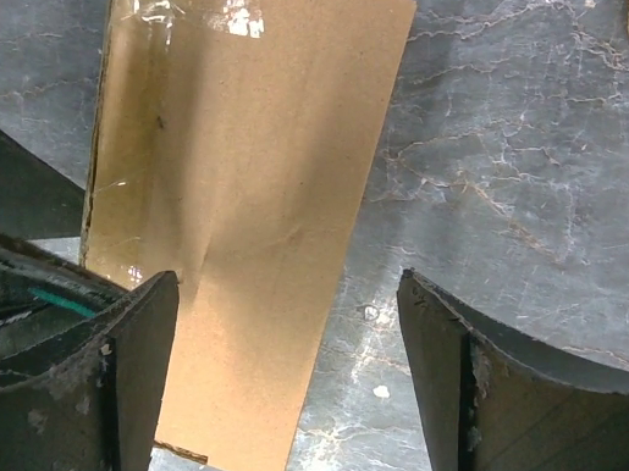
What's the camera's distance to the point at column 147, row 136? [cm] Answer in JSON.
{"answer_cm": 15.5}
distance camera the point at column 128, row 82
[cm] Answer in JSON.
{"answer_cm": 15.0}
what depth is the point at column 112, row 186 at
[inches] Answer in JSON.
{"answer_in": 6.3}
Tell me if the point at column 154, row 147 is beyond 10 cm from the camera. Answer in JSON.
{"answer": true}
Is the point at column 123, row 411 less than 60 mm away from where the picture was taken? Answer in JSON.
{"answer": false}
